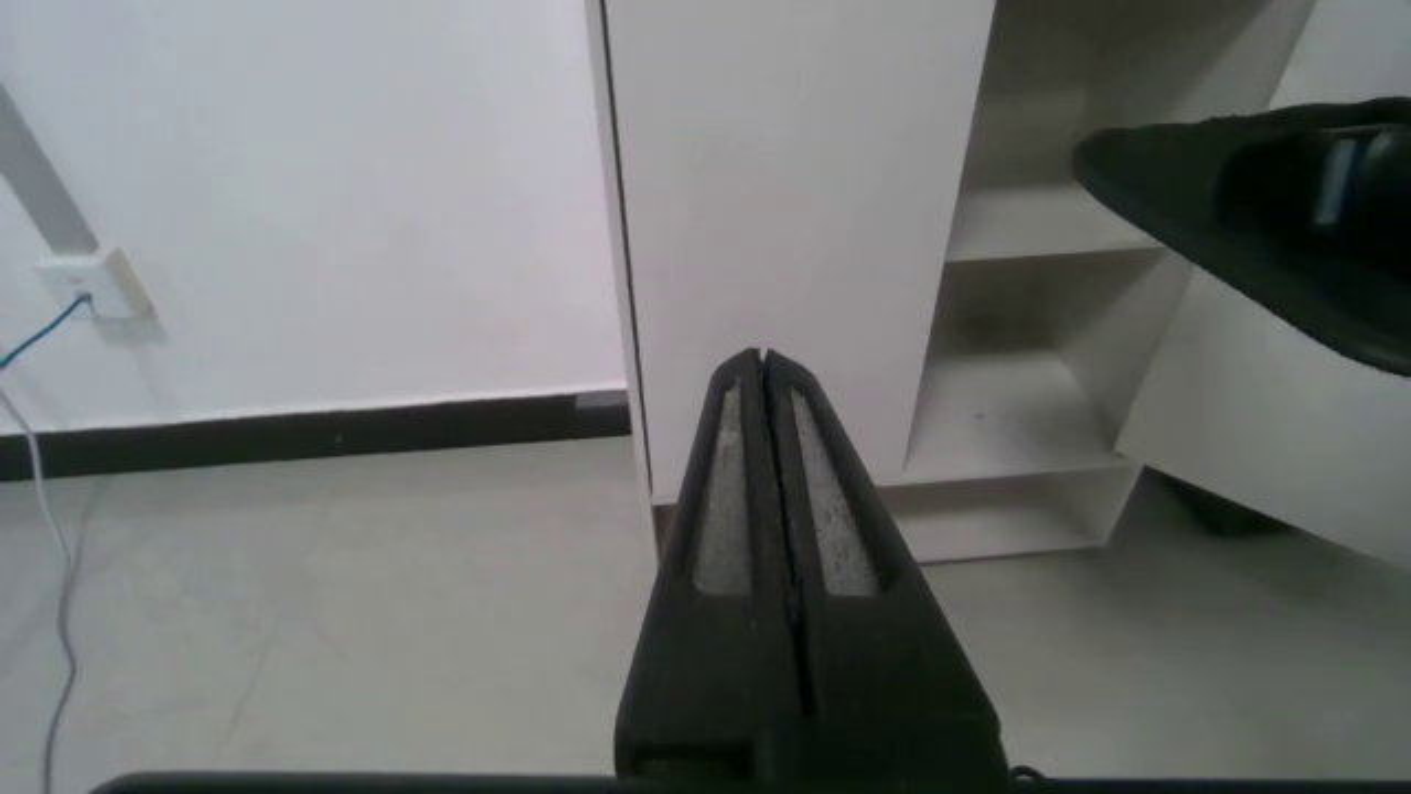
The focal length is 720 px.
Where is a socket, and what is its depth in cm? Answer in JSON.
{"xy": [95, 274], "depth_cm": 81.8}
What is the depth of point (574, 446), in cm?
100.2
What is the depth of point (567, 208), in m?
0.851
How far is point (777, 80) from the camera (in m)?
0.514
